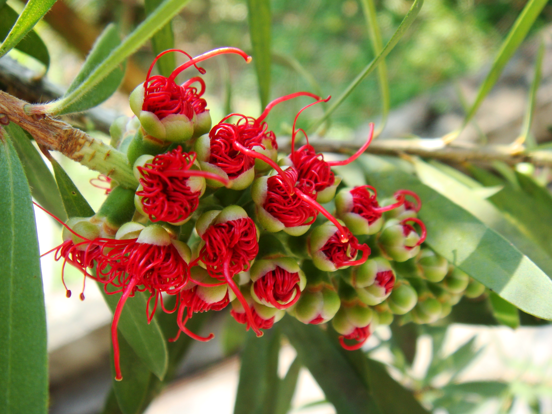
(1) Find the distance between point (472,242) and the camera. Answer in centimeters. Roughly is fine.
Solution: Somewhere near 8 cm.
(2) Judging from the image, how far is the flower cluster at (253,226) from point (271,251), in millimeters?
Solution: Roughly 7 mm.
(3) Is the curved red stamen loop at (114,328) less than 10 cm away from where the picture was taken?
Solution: yes
